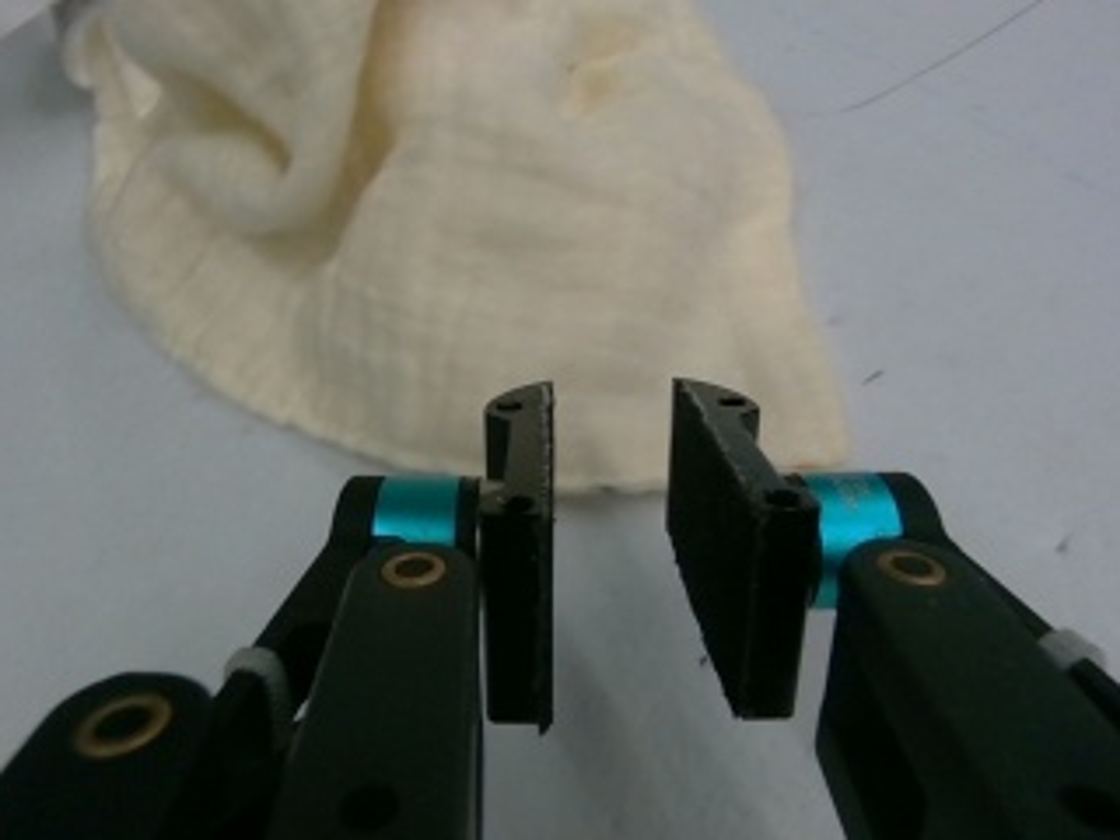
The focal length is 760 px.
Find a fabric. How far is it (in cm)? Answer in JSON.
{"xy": [439, 197], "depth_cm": 13.0}
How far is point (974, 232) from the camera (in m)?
0.16
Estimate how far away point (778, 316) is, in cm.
15.6
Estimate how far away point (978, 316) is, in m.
0.15
